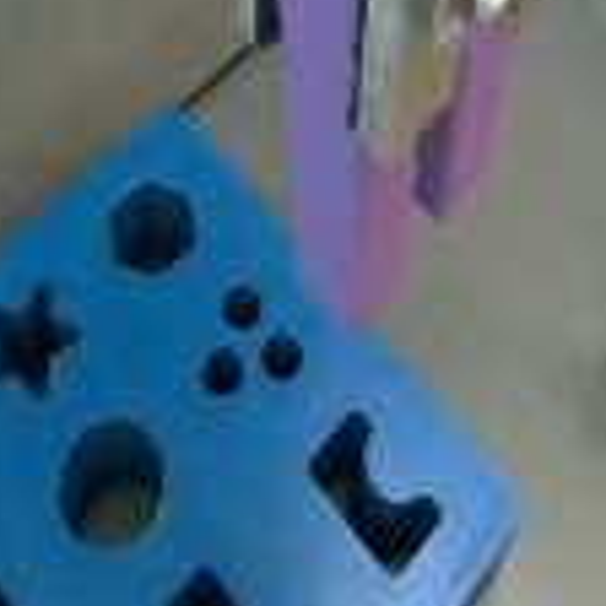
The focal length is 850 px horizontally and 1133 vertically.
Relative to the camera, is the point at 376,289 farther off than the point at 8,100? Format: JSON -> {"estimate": false}
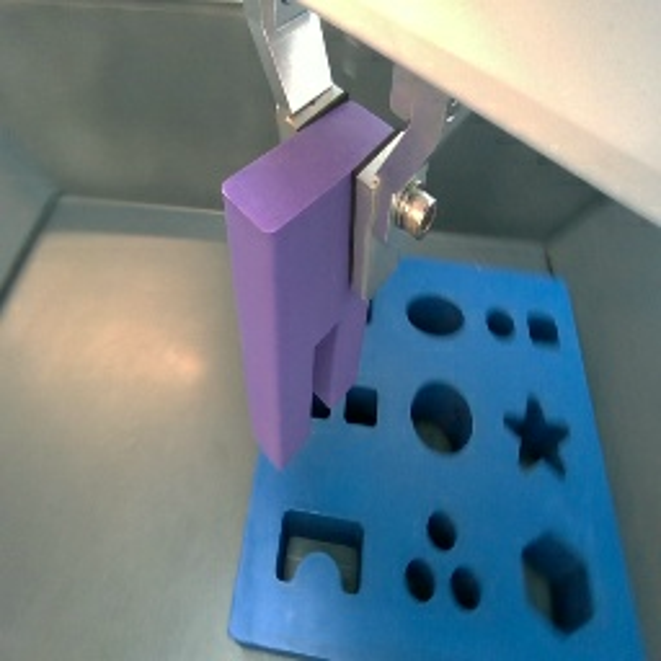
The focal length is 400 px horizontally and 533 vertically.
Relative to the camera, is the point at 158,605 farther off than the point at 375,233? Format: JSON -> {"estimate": true}
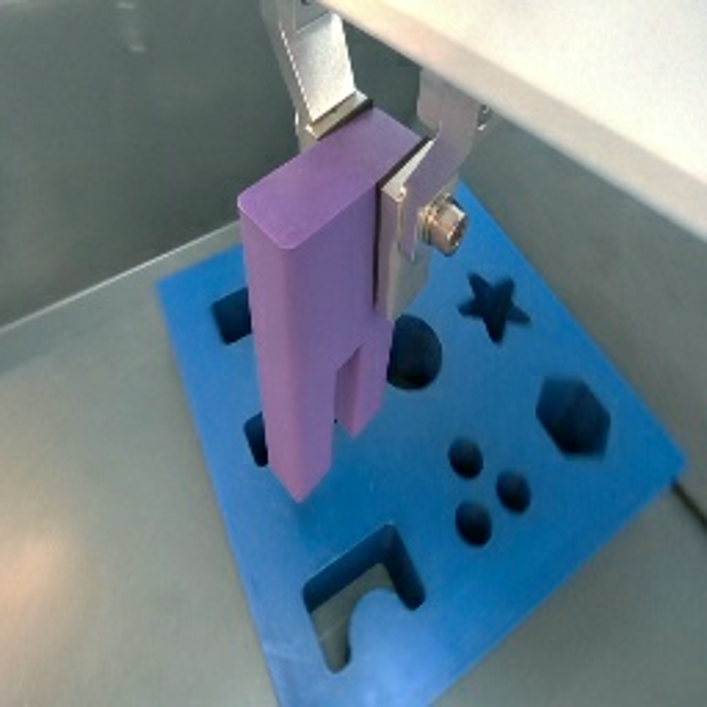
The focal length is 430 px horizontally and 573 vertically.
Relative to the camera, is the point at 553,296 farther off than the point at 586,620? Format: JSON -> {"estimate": true}
